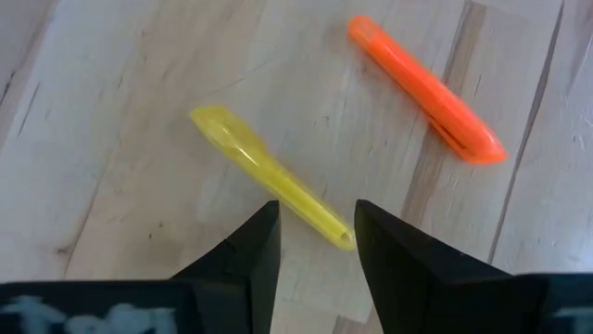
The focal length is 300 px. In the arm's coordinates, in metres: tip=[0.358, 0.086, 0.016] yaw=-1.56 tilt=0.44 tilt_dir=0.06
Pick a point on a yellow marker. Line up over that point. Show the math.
Yellow marker: pixel (269, 176)
Where the gripper would land: (321, 212)
Error right in the image ≈ -0.021 m
Error up in the image ≈ 0.015 m
Image right, in the arm's axes = (cos(yaw), sin(yaw)) = (cos(-1.56), sin(-1.56)) = (0.011, -1.000)
Image up, in the arm's axes = (-sin(yaw), cos(yaw)) = (1.000, 0.011)
Move = error right · image right + error up · image up = -0.021 · (0.011, -1.000) + 0.015 · (1.000, 0.011) = (0.015, 0.021) m
New position = tip + move = (0.358, 0.086) + (0.015, 0.021) = (0.373, 0.107) m
Distance to move = √(0.015² + 0.021²) = 0.026 m
Lined up before the move (within 0.02 m)? 0.026 ≥ 0.02, so no
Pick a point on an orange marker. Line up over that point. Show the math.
Orange marker: pixel (426, 93)
Where the gripper would land: (321, 212)
Error right in the image ≈ 0.045 m
Error up in the image ≈ 0.050 m
Image right, in the arm's axes = (cos(yaw), sin(yaw)) = (cos(-1.56), sin(-1.56)) = (0.011, -1.000)
Image up, in the arm's axes = (-sin(yaw), cos(yaw)) = (1.000, 0.011)
Move = error right · image right + error up · image up = 0.045 · (0.011, -1.000) + 0.050 · (1.000, 0.011) = (0.050, -0.044) m
New position = tip + move = (0.358, 0.086) + (0.050, -0.044) = (0.408, 0.042) m
Distance to move = √(0.050² + (-0.044)²) = 0.067 m
Lined up before the move (within 0.02 m)? 0.067 ≥ 0.02, so no
